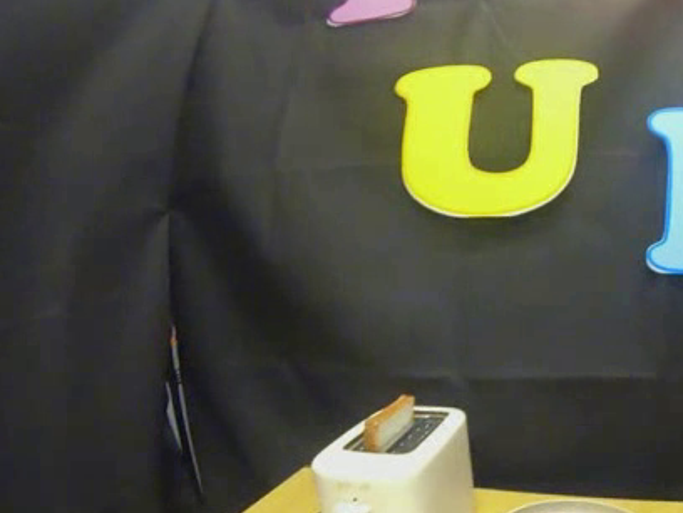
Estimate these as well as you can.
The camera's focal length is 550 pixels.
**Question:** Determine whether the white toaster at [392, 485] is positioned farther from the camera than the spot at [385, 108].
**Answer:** no

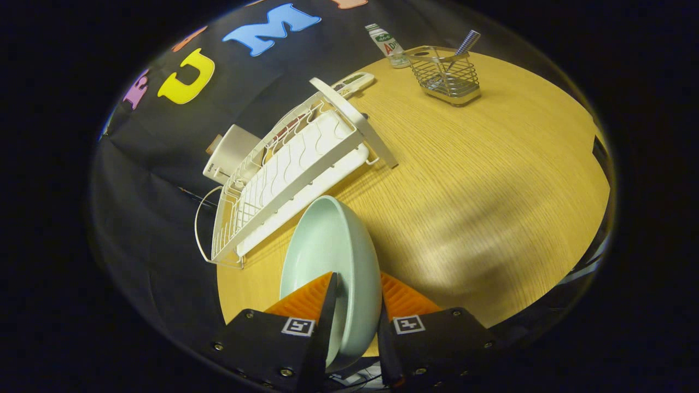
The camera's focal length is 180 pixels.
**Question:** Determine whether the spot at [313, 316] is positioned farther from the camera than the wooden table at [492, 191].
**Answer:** no

